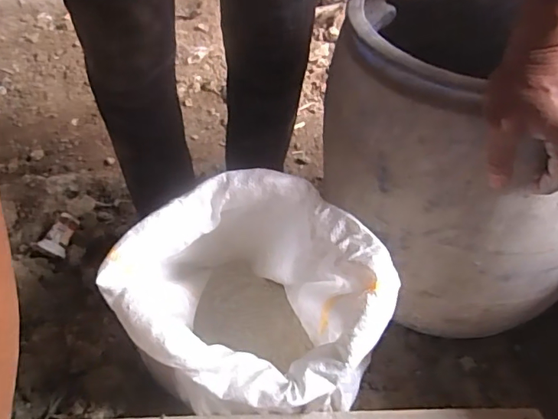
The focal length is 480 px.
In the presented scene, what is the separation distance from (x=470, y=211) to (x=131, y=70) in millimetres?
422

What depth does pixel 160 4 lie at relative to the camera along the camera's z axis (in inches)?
22.36

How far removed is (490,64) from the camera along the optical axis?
2.312 ft

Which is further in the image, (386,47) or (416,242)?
(416,242)

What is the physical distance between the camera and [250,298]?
76.1 cm

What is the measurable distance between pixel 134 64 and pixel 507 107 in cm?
41.0

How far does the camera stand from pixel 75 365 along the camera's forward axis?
0.746m

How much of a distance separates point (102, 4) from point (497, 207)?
483mm

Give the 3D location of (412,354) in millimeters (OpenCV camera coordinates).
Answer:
(210, 231, 817)

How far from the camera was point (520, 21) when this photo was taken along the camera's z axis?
15.75 inches

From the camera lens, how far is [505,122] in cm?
41.7

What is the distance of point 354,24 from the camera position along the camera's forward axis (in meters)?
0.528

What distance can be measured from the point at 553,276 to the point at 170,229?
1.478ft

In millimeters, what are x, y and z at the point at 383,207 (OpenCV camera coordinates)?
(121, -3, 590)

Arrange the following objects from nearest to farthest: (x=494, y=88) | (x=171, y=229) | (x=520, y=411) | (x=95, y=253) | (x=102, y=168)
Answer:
(x=494, y=88) < (x=171, y=229) < (x=520, y=411) < (x=95, y=253) < (x=102, y=168)

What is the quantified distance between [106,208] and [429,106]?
2.390 ft

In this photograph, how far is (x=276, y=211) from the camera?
1.945 ft

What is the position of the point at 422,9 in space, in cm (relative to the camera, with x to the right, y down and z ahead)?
(21.2, -30.0, 72.5)

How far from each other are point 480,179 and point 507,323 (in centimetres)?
30.1

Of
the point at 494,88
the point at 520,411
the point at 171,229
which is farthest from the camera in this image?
the point at 520,411

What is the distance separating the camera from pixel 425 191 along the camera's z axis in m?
0.536

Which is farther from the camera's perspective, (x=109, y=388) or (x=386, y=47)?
(x=109, y=388)

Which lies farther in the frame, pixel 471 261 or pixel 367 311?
pixel 471 261
